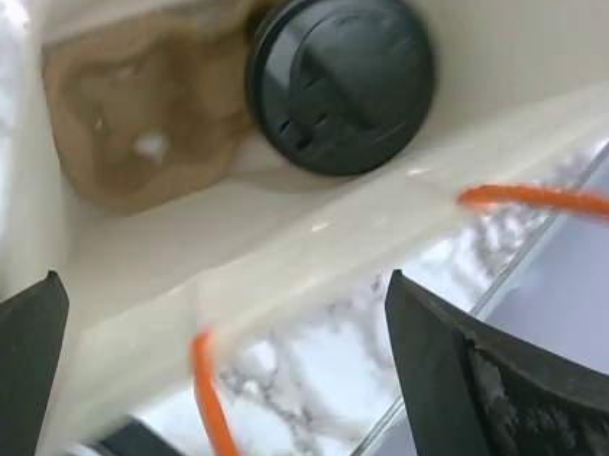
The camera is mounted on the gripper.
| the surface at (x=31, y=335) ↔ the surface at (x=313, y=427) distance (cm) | 36.5 |
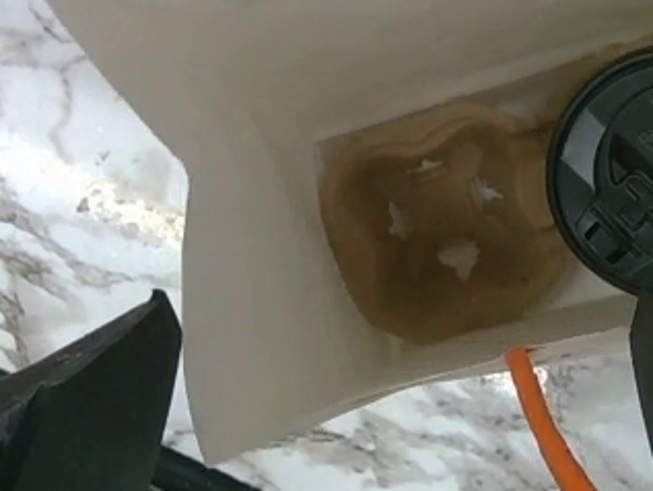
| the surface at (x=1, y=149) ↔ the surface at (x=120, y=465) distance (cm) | 38.9 |
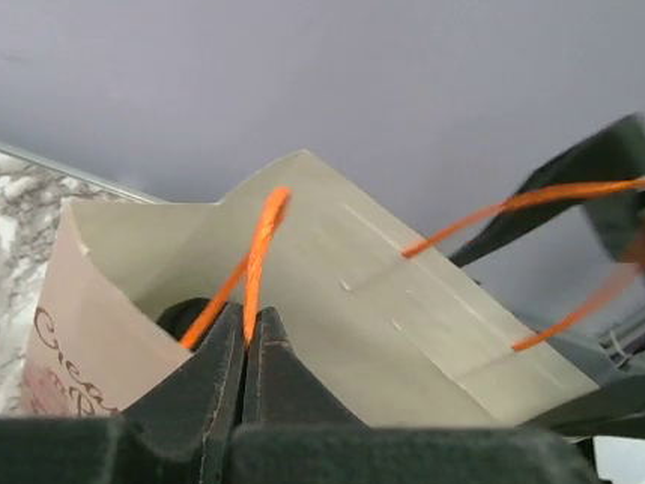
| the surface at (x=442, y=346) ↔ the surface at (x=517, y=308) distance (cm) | 49.7 |
